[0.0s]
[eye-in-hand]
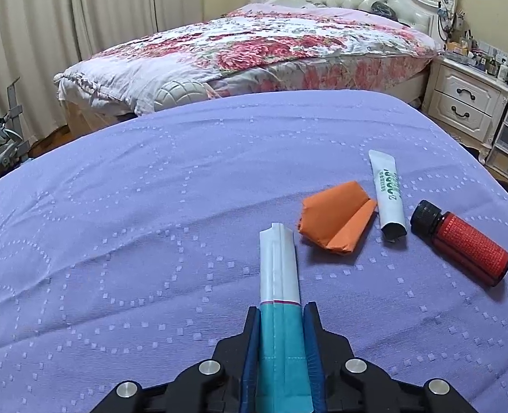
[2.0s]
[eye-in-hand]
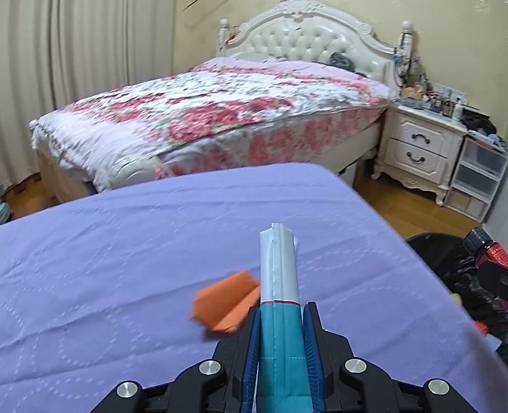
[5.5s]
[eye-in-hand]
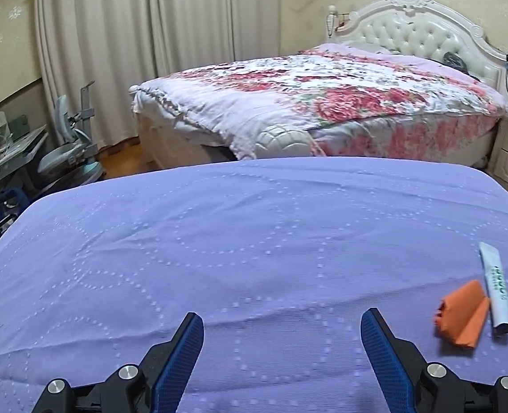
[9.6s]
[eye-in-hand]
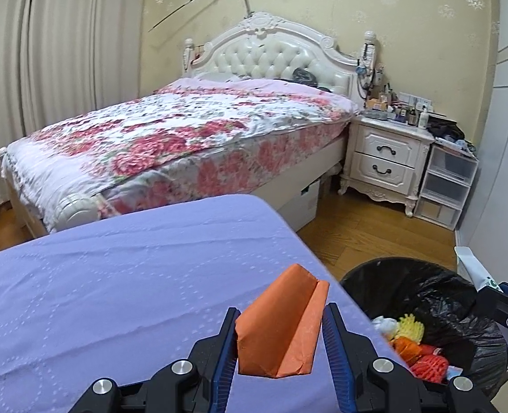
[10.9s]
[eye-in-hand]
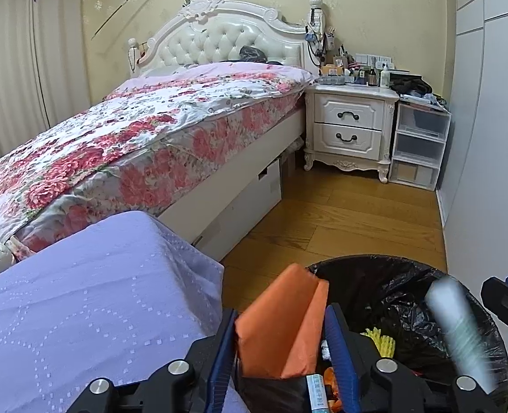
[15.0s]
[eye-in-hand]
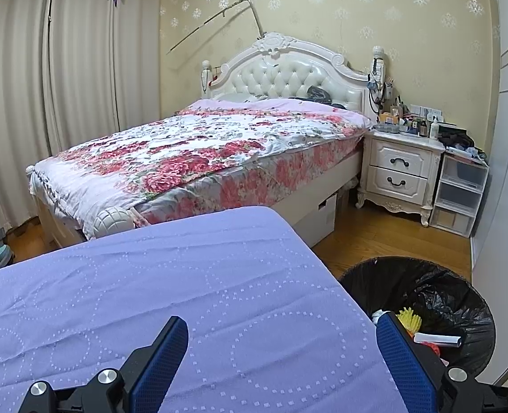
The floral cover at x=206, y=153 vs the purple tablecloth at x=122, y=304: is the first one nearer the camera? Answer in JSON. {"value": false}
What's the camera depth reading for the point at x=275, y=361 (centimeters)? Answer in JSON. {"value_cm": 20.3}
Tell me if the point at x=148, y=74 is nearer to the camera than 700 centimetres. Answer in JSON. {"value": true}
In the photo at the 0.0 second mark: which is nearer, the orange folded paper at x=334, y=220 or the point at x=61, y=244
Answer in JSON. {"value": "orange folded paper at x=334, y=220"}
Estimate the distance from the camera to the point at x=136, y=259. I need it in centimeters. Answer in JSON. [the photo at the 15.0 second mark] {"value_cm": 36.0}
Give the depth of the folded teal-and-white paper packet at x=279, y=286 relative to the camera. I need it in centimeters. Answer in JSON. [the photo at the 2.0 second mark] {"value_cm": 11.8}
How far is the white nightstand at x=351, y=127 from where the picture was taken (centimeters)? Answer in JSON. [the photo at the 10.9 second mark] {"value_cm": 147.0}
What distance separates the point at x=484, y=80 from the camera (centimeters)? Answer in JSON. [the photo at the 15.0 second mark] {"value_cm": 126.9}
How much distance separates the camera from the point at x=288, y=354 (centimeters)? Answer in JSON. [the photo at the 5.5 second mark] {"value_cm": 13.7}
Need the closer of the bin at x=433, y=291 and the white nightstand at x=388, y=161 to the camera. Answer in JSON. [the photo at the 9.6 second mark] {"value": "bin"}
